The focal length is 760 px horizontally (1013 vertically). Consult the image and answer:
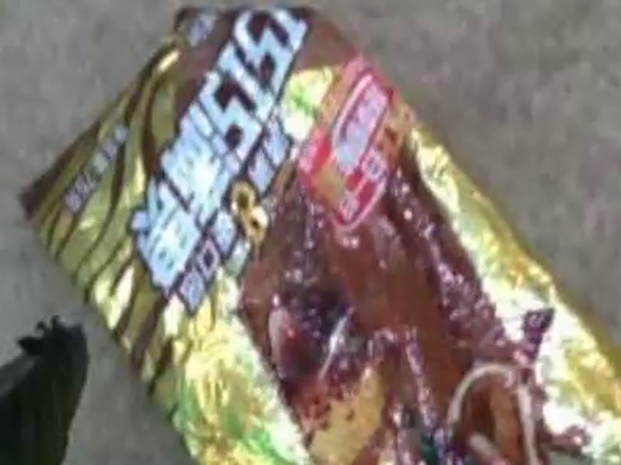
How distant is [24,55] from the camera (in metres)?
0.216

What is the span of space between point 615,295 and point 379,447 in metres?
0.060

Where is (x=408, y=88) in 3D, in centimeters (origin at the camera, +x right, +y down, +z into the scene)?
(2.4, -2.6, 19.3)

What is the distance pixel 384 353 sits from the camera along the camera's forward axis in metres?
0.155

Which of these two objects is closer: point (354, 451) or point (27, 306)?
point (354, 451)

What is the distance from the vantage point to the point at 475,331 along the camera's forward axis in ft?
0.494

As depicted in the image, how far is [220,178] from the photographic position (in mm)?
176

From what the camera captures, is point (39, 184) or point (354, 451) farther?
point (39, 184)

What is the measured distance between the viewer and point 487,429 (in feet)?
0.472

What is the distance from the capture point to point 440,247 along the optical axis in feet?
0.517

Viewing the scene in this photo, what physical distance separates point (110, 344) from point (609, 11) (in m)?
0.137

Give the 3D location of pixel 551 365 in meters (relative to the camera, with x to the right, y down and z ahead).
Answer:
(0.046, 0.019, 0.144)

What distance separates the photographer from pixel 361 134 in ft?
0.558

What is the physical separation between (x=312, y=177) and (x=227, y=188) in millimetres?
20

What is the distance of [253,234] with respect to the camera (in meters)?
0.170

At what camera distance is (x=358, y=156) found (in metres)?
0.169

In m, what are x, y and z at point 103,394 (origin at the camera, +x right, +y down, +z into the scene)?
(-0.047, 0.028, 0.175)

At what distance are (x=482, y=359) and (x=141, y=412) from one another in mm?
77

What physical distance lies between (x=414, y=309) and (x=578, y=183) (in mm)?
51
